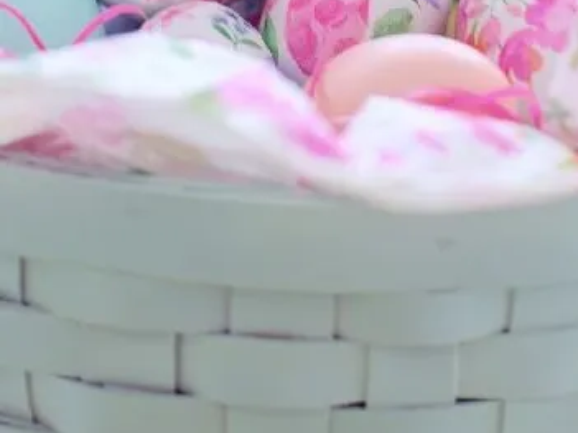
The camera depth at the solid pink egg at (x=402, y=73) is 0.624 m.
